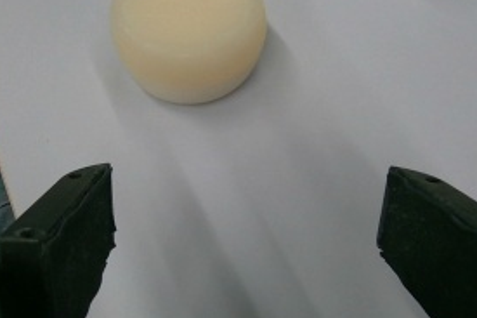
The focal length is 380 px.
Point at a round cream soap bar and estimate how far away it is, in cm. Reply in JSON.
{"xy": [188, 13], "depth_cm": 14.5}
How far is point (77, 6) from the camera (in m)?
0.20
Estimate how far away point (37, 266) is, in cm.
6.4
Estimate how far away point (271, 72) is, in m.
0.18
